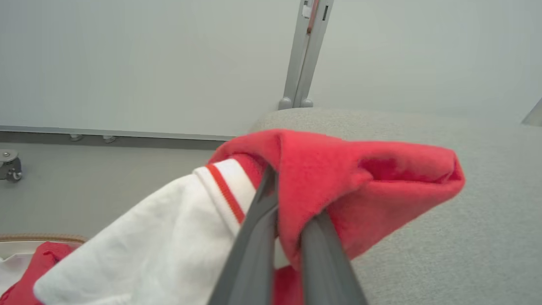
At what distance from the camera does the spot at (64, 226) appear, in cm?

57.3 centimetres.

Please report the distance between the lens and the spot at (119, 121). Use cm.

72.6 centimetres.

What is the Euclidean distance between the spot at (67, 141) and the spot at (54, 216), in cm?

30.9 centimetres.

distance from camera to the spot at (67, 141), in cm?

78.6 centimetres.

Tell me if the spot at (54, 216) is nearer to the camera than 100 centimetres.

Yes.

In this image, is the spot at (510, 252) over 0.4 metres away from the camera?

No.

